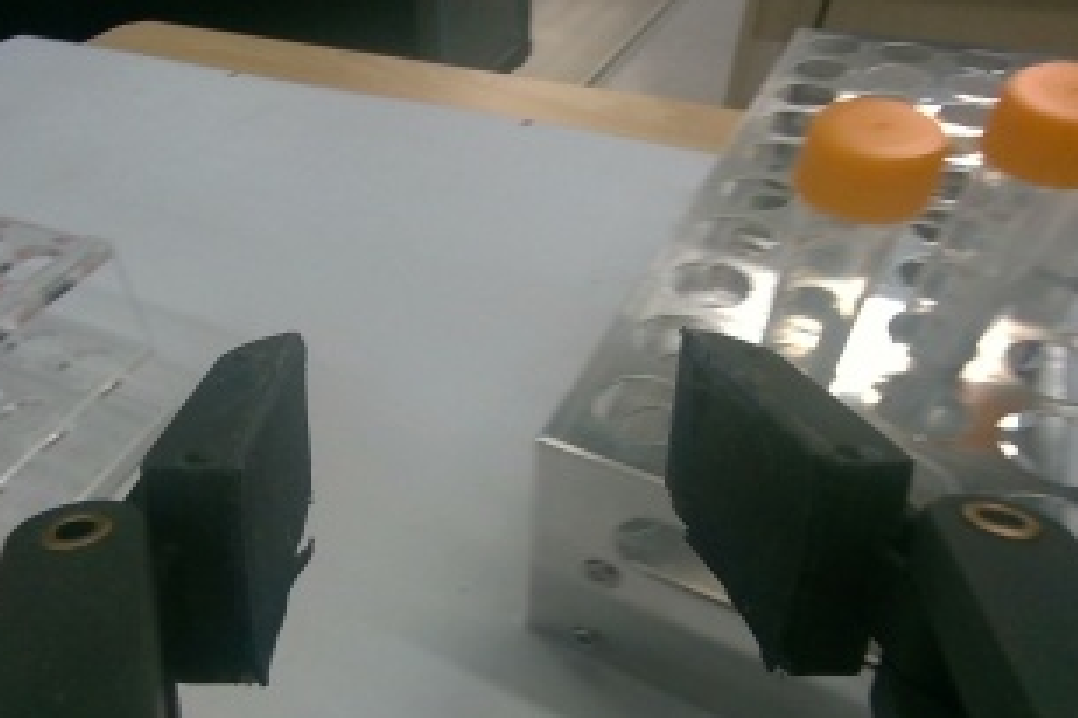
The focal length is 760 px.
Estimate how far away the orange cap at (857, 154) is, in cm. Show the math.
Real size ≈ 2.0 cm
Edges: (806, 137), (936, 181)
Size in the image = sqrt((936 - 806)^2 + (181 - 137)^2) = 137 px
Distance from the camera = focal length * real size / size in the image = 760 * 2.0 / 137 = 11.1 cm
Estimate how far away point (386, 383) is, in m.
0.27
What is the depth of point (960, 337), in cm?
16.1
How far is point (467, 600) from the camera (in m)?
0.21
